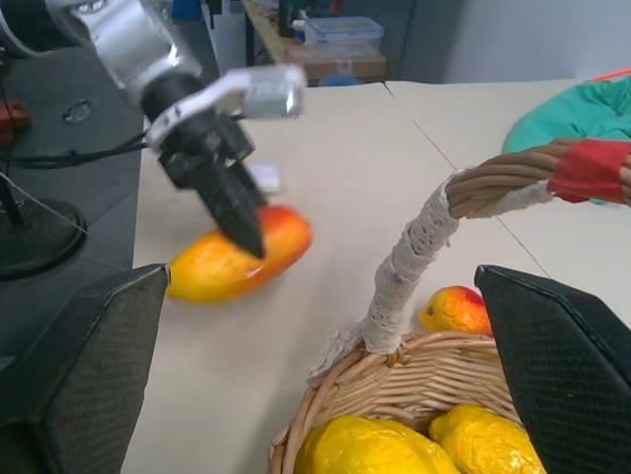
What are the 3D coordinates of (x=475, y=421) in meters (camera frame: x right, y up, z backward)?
(0.092, -0.107, -0.258)

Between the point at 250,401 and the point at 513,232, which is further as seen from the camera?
the point at 513,232

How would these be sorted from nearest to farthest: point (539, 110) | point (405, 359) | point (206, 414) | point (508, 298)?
point (508, 298) → point (405, 359) → point (206, 414) → point (539, 110)

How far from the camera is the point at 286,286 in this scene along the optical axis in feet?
1.25

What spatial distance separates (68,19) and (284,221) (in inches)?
7.87

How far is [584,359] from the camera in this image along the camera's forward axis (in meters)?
0.07

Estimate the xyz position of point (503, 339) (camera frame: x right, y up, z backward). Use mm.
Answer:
(38, -21, -92)

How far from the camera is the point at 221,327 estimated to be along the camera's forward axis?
0.34 meters

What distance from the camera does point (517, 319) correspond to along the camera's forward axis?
8.6 centimetres

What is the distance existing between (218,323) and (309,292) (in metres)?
0.08

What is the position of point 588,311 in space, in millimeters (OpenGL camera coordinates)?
(43, -12, -71)

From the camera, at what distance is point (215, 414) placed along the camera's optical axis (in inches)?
11.55

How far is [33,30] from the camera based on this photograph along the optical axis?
29.8 cm

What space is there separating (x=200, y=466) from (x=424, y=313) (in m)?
0.20

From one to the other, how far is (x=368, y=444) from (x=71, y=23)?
1.024 ft

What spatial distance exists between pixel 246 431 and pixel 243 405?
0.02 metres

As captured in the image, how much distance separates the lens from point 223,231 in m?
0.31

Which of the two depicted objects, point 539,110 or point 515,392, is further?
point 539,110

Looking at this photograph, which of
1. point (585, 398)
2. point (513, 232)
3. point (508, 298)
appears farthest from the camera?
point (513, 232)

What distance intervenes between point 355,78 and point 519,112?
0.55 m

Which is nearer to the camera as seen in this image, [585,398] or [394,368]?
[585,398]

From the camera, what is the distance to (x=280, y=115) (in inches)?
11.69

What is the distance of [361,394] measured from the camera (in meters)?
0.23
